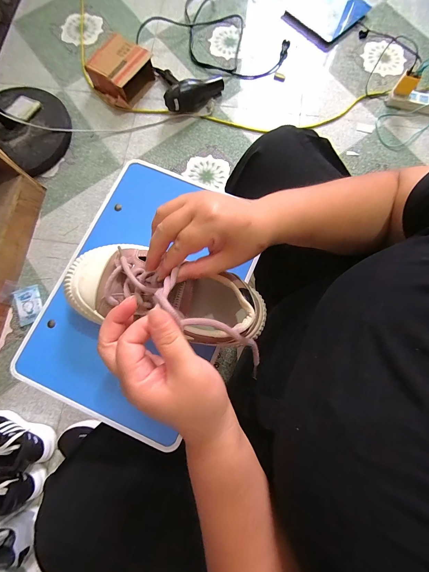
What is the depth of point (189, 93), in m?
0.84
